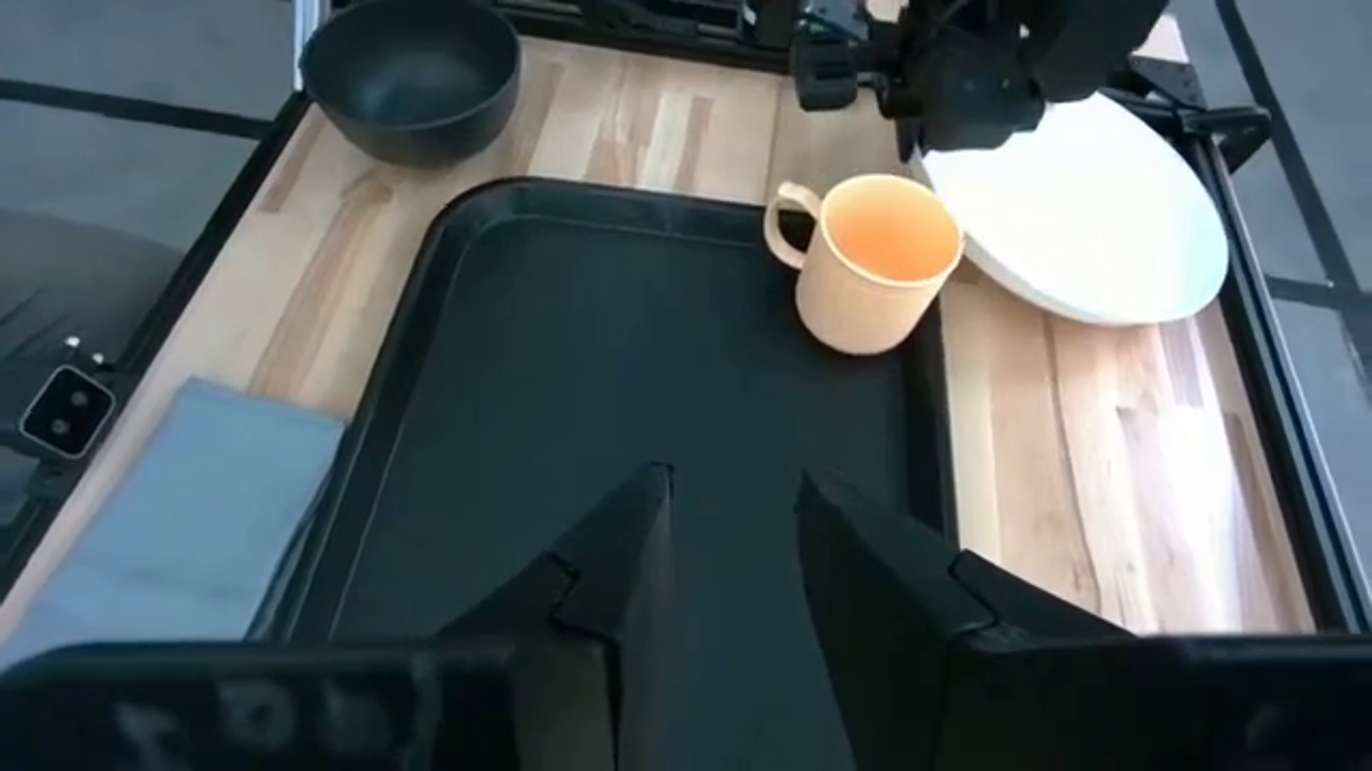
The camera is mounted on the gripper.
Camera-to-cup range?
=> 44.7cm
Find the true width of the cup.
=> 9.7cm
Please tell me the depth of the tray as seen from the camera.
=> 46.3cm
